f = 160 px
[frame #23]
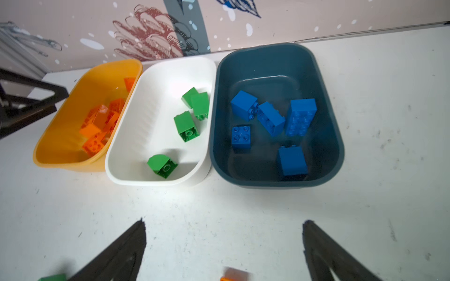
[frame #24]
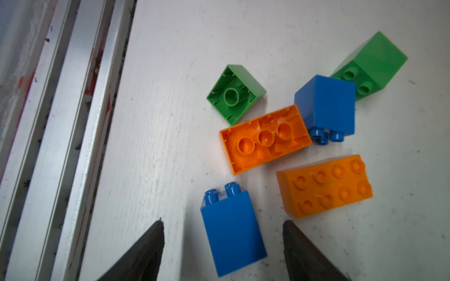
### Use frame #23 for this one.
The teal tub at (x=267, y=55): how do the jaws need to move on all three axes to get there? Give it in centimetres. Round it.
9 centimeters to the right / 8 centimeters up / 27 centimeters forward

